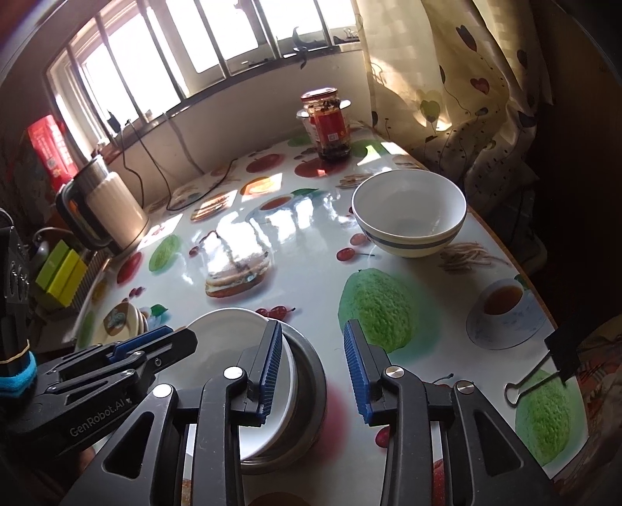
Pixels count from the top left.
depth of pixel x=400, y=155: 36.7 centimeters
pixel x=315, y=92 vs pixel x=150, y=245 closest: Pixel x=315, y=92
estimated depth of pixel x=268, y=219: 34.6 centimeters
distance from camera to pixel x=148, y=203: 61.7 centimeters
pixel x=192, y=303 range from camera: 28.0 centimeters
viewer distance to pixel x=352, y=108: 54.3 centimeters
